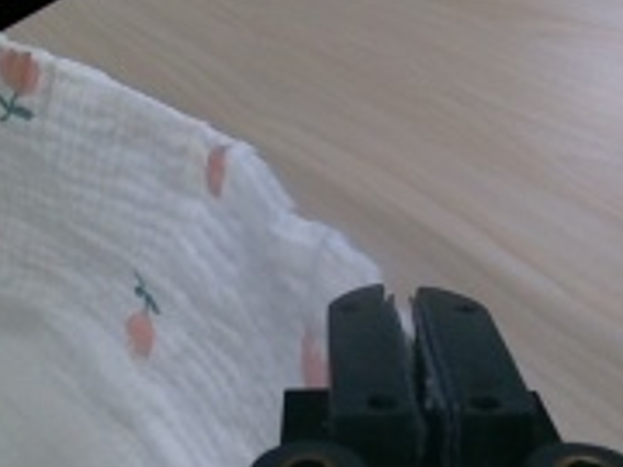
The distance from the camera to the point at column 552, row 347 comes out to 0.241 meters.
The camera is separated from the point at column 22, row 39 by 0.543 meters.
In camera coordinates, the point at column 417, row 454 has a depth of 0.076 meters.
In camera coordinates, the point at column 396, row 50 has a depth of 0.400 meters.
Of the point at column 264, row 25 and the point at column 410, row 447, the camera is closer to the point at column 410, row 447.
